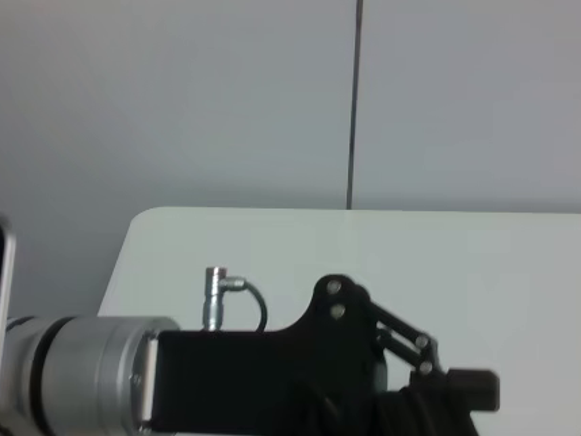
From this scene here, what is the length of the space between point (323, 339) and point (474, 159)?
1.554ft

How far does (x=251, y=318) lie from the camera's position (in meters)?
0.61

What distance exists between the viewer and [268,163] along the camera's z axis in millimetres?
737

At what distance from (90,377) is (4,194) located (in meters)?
0.53

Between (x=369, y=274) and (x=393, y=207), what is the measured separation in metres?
0.12

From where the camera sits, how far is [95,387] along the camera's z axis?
0.29m

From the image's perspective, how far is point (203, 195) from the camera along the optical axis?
30.01 inches

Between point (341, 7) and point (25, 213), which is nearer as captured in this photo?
point (341, 7)

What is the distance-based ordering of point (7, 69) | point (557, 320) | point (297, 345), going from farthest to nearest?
point (7, 69) > point (557, 320) > point (297, 345)

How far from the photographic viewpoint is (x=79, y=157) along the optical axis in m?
0.76

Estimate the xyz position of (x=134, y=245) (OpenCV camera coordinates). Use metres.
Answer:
(-0.130, 0.023, 0.685)

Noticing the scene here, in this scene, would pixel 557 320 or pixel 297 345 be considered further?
pixel 557 320

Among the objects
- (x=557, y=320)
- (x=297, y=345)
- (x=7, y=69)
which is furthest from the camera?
(x=7, y=69)

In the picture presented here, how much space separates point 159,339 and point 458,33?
0.45 meters

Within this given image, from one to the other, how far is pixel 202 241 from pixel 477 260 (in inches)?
9.00

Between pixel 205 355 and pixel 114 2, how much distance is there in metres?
0.46

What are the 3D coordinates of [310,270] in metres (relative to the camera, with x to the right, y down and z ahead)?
(0.016, 0.042, 0.654)

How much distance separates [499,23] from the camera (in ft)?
2.14

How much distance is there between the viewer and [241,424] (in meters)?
0.28

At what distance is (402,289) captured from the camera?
2.072 ft

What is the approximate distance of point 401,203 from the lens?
746mm

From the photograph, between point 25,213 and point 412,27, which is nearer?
point 412,27

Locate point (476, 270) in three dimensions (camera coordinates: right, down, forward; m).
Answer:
(0.149, 0.042, 0.654)
